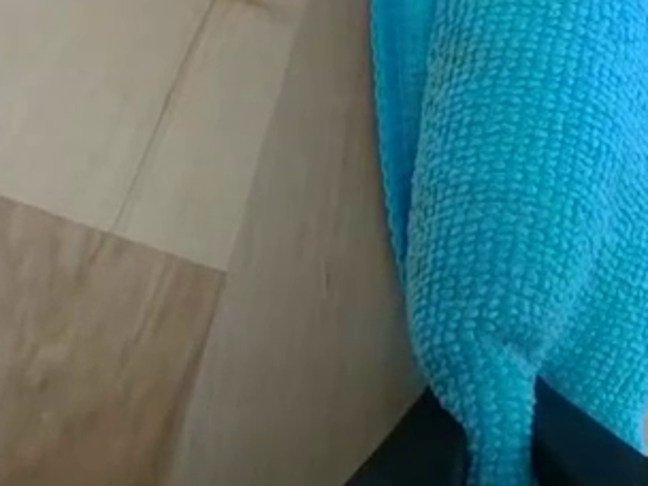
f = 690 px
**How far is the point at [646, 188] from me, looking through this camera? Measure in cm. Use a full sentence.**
From the viewpoint of this photo, the point at [646, 188] is 10.4 centimetres away.

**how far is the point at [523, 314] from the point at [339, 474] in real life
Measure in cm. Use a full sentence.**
Measured in 3D, the distance from the point at [339, 474] to the point at [523, 314] is 3.2 centimetres.

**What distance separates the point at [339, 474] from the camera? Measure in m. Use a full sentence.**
From the viewpoint of this photo, the point at [339, 474] is 0.091 metres away.

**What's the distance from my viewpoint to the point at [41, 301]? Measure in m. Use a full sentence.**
From the lens, the point at [41, 301] is about 0.082 metres away.

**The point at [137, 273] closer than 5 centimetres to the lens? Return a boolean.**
False

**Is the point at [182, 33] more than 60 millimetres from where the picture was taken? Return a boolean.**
True

